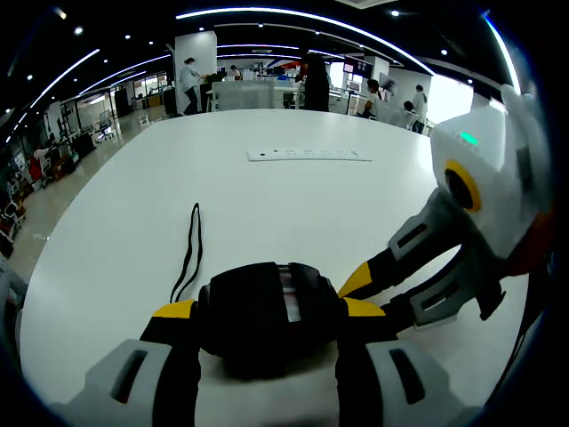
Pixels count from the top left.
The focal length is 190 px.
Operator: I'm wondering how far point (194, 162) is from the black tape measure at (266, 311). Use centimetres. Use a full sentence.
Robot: The real-world distance between the black tape measure at (266, 311) and point (194, 162) is approximately 35.0 cm.
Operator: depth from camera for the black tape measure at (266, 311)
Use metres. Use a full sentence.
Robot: In this image, the depth of the black tape measure at (266, 311) is roughly 0.073 m.
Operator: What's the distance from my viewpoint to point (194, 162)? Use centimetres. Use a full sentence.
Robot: The distance between the lens and point (194, 162) is 34.5 cm.
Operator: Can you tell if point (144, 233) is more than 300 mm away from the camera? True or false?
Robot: false
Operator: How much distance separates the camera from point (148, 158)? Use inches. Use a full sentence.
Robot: The distance between the lens and point (148, 158) is 14.5 in.
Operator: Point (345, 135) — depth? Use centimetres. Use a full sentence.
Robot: The distance from the camera to point (345, 135) is 54.5 cm.
